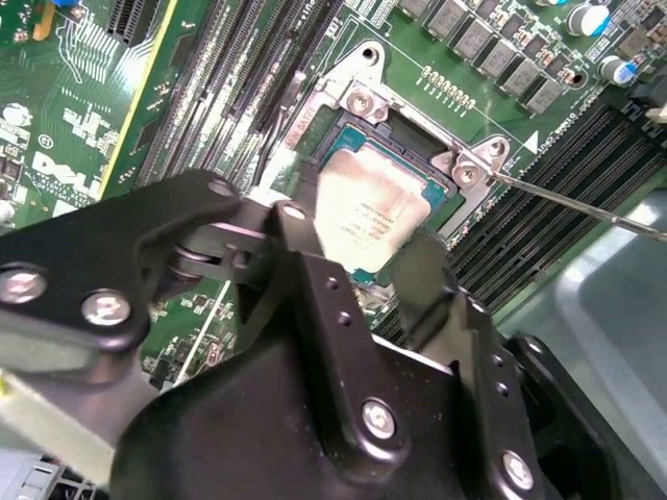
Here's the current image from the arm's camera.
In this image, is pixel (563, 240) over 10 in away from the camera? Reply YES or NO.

NO.

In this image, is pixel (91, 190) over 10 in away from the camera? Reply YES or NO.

NO.

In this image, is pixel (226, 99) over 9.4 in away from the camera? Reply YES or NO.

NO.

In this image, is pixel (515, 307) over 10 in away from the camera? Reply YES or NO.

NO.

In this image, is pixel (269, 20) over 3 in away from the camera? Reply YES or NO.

YES.

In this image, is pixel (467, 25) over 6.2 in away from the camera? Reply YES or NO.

NO.

